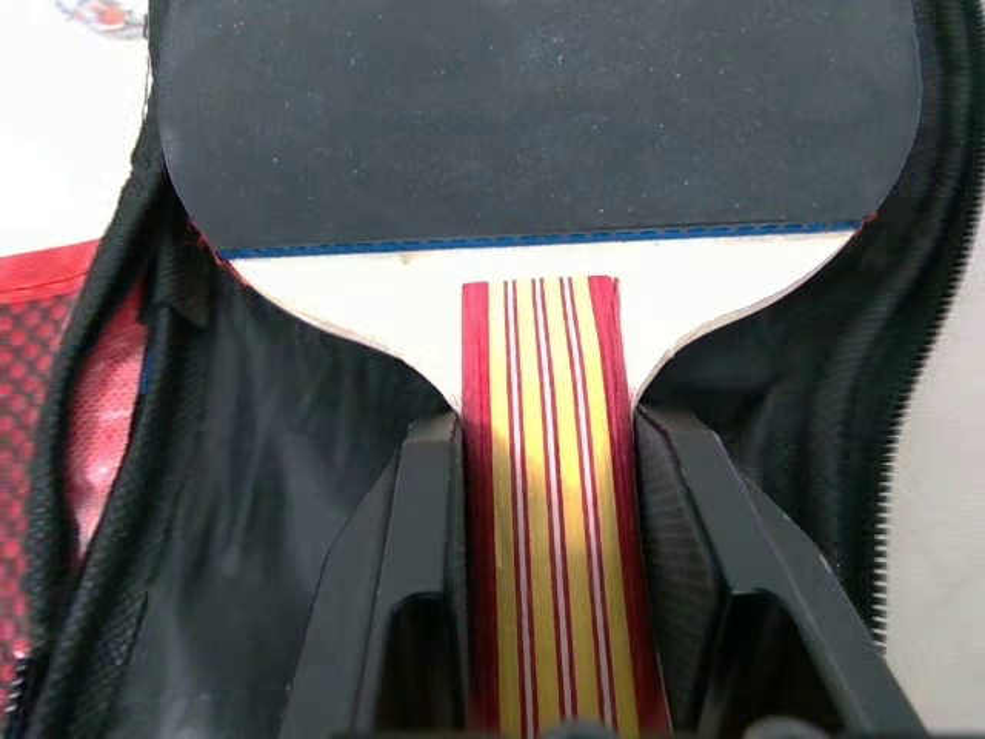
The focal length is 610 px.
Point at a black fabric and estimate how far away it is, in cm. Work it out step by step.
Position in the image: (347, 122)
Edges: (162, 124), (916, 124)
Size in pixels = 916 - 162 = 754 px
Real size: about 14.1 cm
Distance from the camera = focal length * real size / size in pixels = 610 * 14.1 / 754 = 11.4 cm
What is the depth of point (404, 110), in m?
0.12
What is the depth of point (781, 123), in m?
0.11
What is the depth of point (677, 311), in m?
0.10
